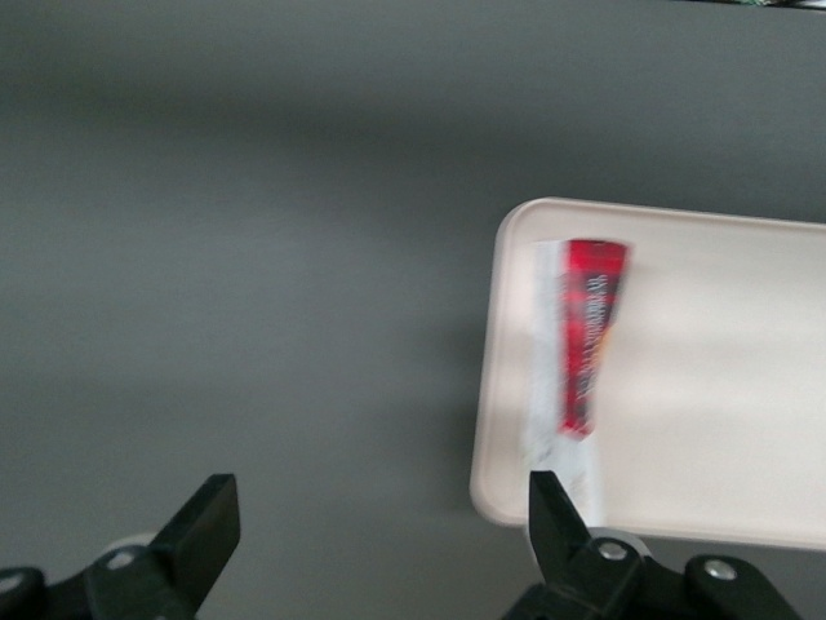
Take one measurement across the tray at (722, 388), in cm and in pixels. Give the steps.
Physical span ≈ 27.3 cm
Edges: (647, 532), (671, 210)
Span in the image = √((671 − 647)² + (532 − 210)²) = 323 px
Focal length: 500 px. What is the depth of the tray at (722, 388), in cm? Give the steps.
Depth = focal length × physical span ÷ span in the image = 500 × 27.3 ÷ 323 = 42.3 cm
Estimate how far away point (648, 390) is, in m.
0.415
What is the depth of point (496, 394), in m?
0.415
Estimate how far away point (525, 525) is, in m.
0.431
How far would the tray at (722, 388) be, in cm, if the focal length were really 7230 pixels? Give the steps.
Depth = focal length × physical span ÷ span in the image = 7230 × 27.3 ÷ 323 = 611.1 cm
